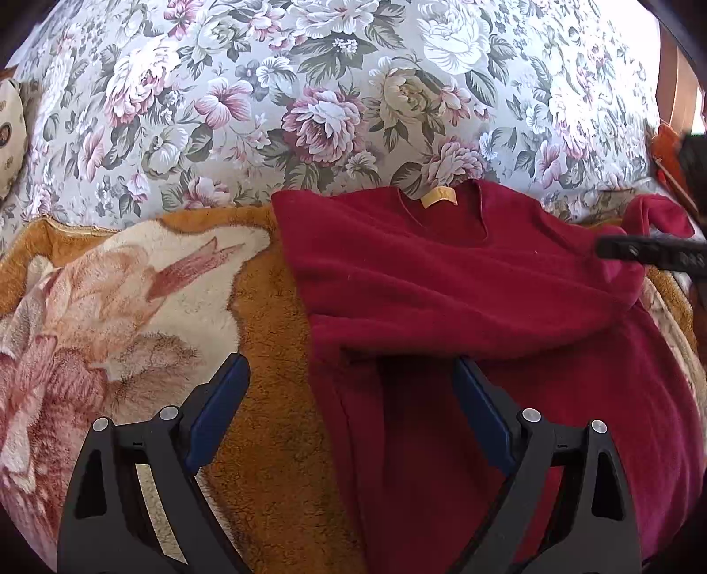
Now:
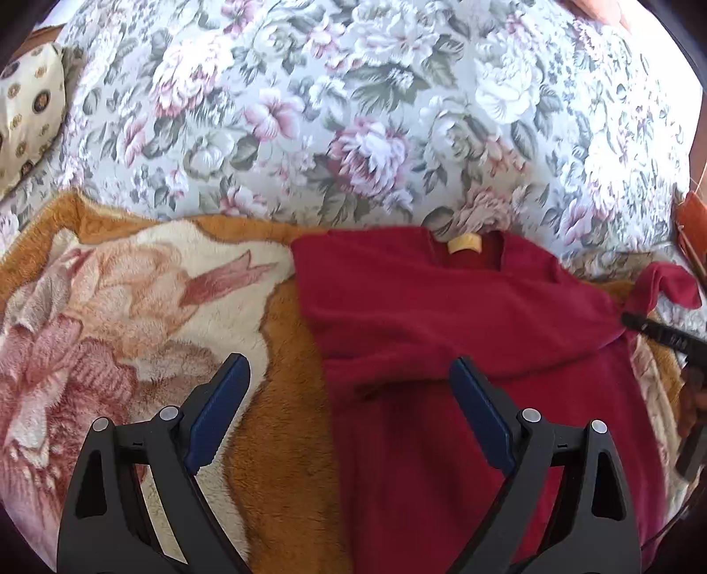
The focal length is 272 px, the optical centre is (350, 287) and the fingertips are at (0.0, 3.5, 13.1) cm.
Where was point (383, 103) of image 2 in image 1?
[330, 71]
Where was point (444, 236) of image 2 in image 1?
[416, 193]
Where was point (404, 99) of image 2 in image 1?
[351, 64]
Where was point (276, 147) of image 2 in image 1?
[230, 131]
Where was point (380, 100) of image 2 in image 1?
[327, 68]
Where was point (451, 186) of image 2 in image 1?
[414, 140]
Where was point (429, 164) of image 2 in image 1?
[387, 122]
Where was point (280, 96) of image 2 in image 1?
[228, 82]
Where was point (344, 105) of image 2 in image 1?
[292, 79]
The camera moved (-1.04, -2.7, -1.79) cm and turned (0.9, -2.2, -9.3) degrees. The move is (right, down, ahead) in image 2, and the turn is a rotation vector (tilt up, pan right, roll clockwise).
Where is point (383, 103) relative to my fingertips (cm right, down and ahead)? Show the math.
Match in image 1: (330, 71)
Lens distortion: too large to triangulate
Depth ≈ 23.5 cm
Right of the camera ≈ 3.4 cm
Down from the camera ≈ -19.3 cm
Offset = (right, down, depth) - fingertips = (3.4, -19.3, 23.5) - (0.0, 3.5, 13.1) = (3.4, -22.8, 10.4) cm
Between the fingers? no
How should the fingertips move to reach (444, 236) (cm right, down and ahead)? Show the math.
Match in image 1: (416, 193)
Lens distortion: too large to triangulate
Depth ≈ 30.3 cm
Right of the camera ≈ 11.1 cm
Down from the camera ≈ -6.0 cm
Offset = (right, down, depth) - fingertips = (11.1, -6.0, 30.3) - (0.0, 3.5, 13.1) = (11.1, -9.5, 17.2) cm
Between the fingers? no
